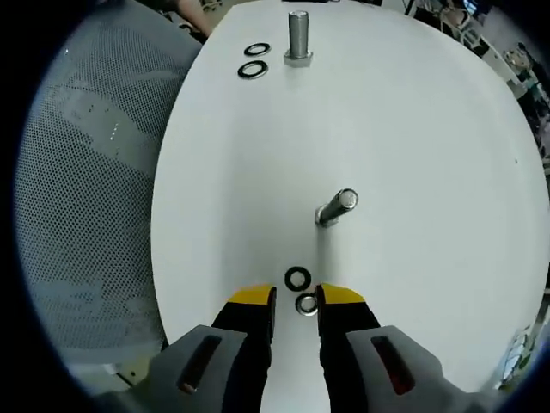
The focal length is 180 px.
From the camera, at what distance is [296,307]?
126mm

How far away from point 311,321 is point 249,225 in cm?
9.1

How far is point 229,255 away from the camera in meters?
0.14

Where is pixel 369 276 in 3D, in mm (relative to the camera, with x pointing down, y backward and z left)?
(55, -127, -64)

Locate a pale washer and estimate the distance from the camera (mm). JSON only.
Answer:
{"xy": [306, 303], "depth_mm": 126}

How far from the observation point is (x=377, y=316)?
0.396 ft

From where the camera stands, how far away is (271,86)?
159 millimetres

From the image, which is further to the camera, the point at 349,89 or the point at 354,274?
the point at 349,89

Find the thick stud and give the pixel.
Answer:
[298, 37]

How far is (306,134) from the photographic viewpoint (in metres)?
0.15

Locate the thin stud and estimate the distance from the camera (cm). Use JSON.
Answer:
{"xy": [338, 206], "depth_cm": 8.2}

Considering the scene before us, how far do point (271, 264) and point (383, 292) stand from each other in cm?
9.6

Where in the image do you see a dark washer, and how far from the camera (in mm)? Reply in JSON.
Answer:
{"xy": [298, 278], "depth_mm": 130}

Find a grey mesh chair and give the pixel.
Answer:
(94,189)

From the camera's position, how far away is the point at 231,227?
13.8 cm

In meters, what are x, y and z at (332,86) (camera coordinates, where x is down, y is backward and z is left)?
(-0.126, -0.156, -0.045)

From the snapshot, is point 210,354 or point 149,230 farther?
point 149,230

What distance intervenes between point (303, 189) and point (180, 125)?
0.15 m

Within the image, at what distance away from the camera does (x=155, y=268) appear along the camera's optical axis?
5.33 inches

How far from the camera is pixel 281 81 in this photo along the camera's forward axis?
6.30 inches

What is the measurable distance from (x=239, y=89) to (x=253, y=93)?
0.02 m

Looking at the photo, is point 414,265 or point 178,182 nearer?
point 414,265
